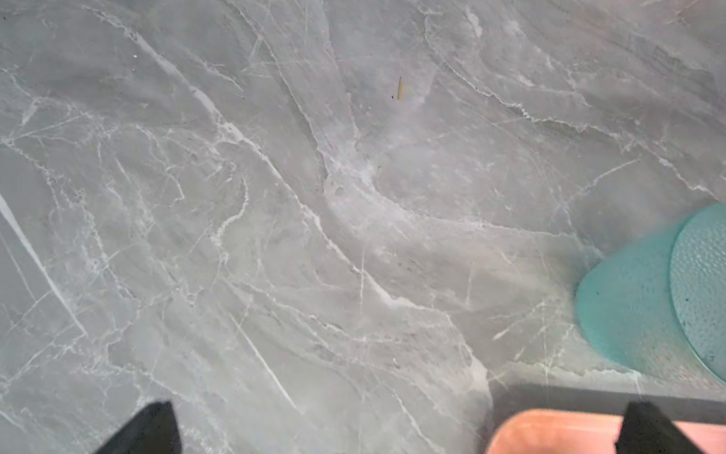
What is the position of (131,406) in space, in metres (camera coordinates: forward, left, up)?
(0.307, 0.126, -0.089)

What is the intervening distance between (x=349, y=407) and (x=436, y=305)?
0.075 m

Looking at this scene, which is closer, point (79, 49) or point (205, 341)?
point (205, 341)

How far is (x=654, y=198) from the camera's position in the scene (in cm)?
34.5

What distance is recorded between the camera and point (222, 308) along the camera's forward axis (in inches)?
12.56

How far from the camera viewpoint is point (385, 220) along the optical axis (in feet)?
1.095

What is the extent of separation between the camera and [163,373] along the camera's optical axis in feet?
1.019

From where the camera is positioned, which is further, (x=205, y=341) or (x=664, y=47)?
(x=664, y=47)

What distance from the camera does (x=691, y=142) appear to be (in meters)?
0.356

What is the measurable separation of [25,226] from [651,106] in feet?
1.412

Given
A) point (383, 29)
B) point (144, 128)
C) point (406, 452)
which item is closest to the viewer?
point (406, 452)

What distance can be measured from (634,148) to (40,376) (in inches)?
15.73

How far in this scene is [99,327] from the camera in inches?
12.35

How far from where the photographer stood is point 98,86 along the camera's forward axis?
342mm

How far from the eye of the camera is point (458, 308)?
32.5cm

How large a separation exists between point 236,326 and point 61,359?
0.308ft

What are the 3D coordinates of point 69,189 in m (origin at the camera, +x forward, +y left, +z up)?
(0.328, 0.180, 0.024)

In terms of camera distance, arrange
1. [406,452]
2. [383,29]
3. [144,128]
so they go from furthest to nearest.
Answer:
1. [383,29]
2. [144,128]
3. [406,452]

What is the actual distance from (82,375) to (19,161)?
0.130m

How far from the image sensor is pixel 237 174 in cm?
33.5

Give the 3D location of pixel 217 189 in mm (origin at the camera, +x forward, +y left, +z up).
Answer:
(333, 92, 25)

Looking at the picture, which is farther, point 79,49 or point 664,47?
point 664,47

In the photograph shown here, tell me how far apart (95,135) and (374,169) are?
18.0 centimetres
